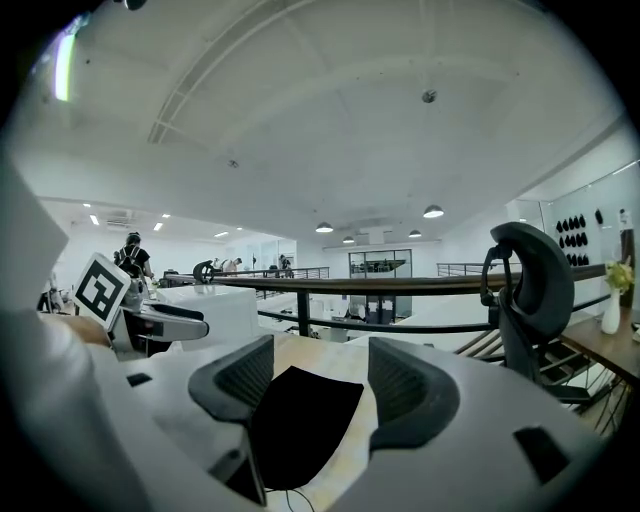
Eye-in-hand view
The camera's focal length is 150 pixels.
Range to point (x=393, y=134)? Use metres.
Answer: approx. 2.1 metres
how far away is point (x=327, y=161) from point (x=347, y=201)
Use metres.
Answer: approx. 1.7 metres
Point (x=444, y=292) vs point (x=427, y=216), which is nearer the lens?
Answer: point (x=444, y=292)
Who's closer to the camera, point (x=347, y=201) or point (x=327, y=161)?
Answer: point (x=327, y=161)
Let me know the depth of point (x=411, y=173). Use metres.
Answer: approx. 3.0 metres
Need depth of point (x=203, y=194) from the camera. Use metres.
Answer: approx. 2.4 metres
